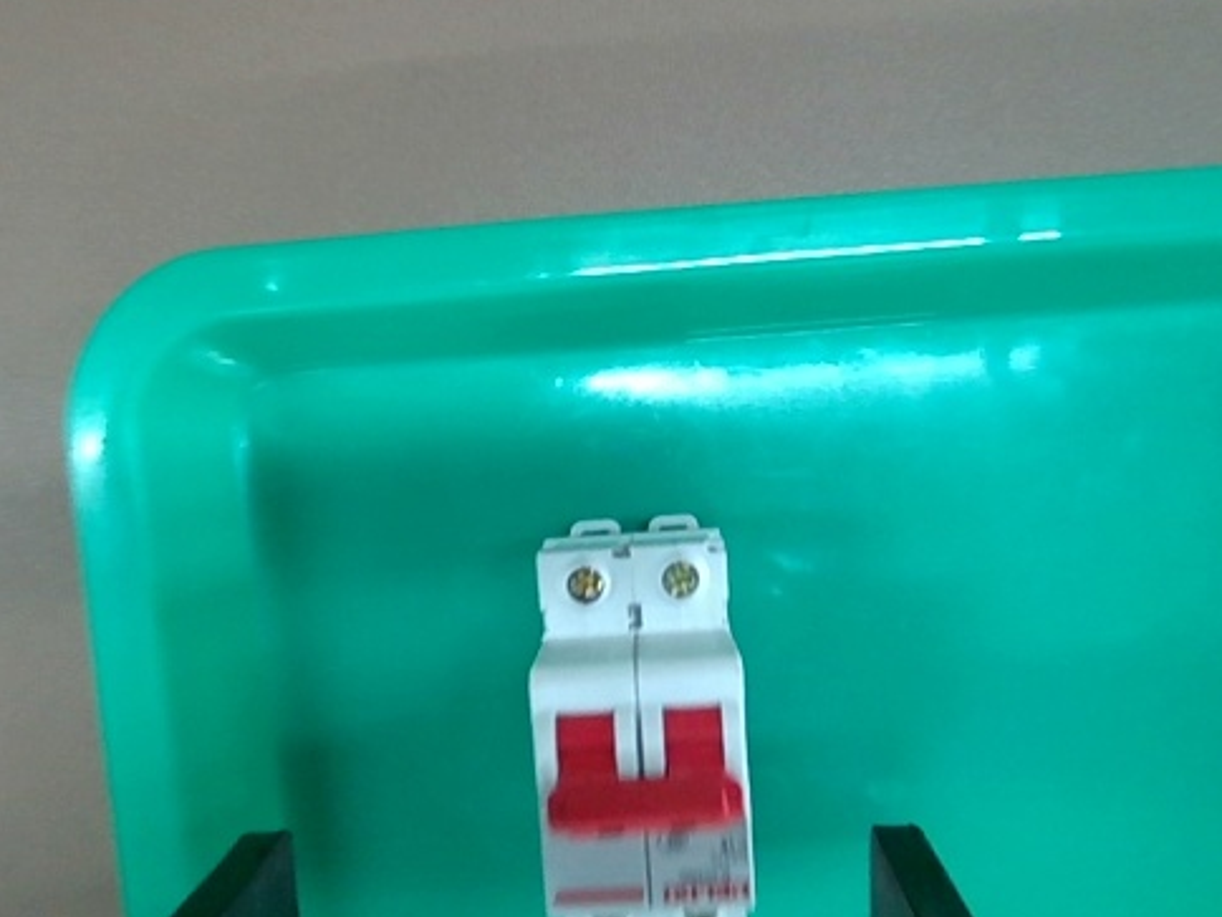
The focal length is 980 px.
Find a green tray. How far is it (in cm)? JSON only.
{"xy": [1071, 463], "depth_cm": 22.2}
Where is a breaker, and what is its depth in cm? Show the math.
Position in the image: (637, 665)
Opposite edges: (533, 736), (744, 724)
Span in the image = √((744 − 533)² + (736 − 724)²) = 211 px
Actual span ≈ 3.5 cm
Depth = focal length × actual span / span in the image = 980 × 3.5 / 211 = 16.3 cm
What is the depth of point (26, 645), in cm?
22.4
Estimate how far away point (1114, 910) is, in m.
0.229
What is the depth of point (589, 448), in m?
0.221
